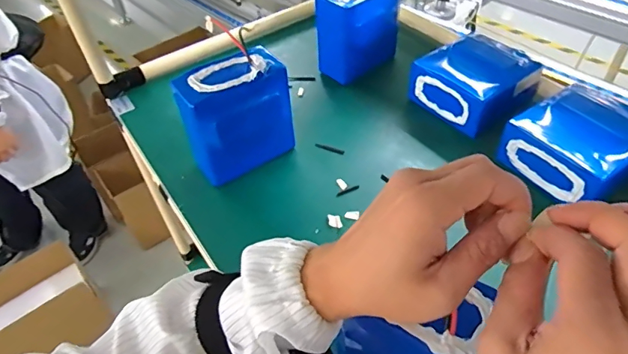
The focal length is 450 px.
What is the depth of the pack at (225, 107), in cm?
67.6
